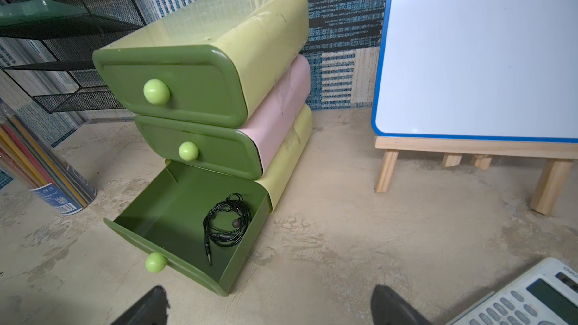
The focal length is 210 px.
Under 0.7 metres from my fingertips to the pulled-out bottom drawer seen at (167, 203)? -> Yes.
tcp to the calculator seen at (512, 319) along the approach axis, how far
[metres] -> 0.062 metres.
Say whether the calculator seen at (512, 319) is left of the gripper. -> No.
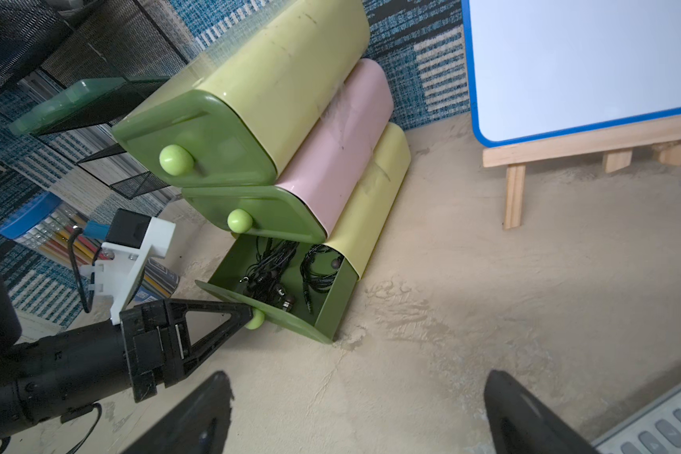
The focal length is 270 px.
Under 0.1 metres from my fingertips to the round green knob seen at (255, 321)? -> No.
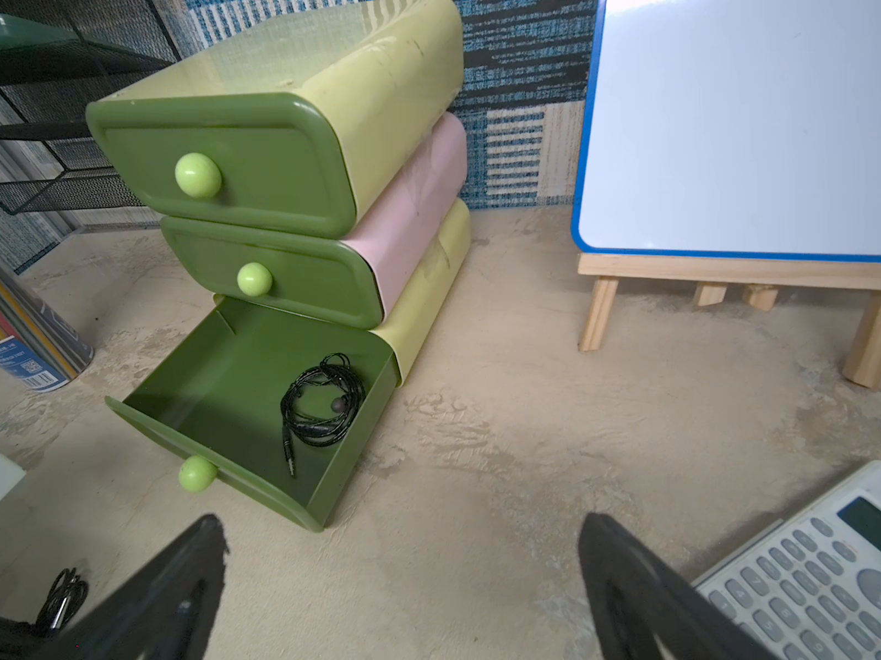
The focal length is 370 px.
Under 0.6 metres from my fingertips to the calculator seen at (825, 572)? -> Yes.
